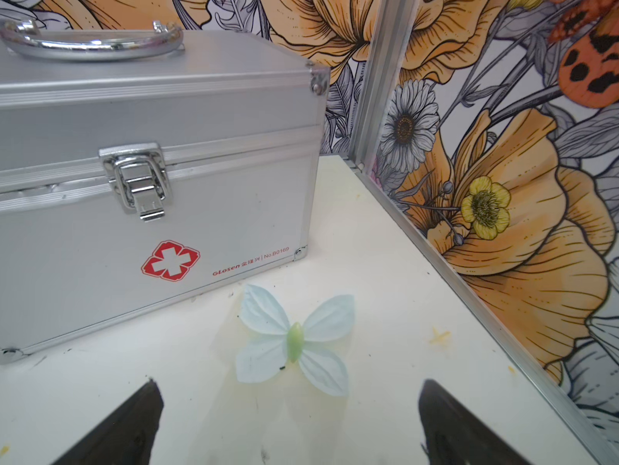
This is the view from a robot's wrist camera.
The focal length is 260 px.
Q1. Find the distance between the spot at x=422, y=165 and the spot at x=315, y=303. In inches, please. Just the number.
A1. 10.8

Q2. Looking at this photo, what's the depth of the spot at x=355, y=290, in inches? Just the number.
A2. 10.3

Q3. camera to the spot at x=527, y=185 longer than camera to the spot at x=422, y=165? (yes/no)
A3. no

Q4. What's the depth to the spot at x=315, y=303, in inches? Just the number.
A4. 9.6

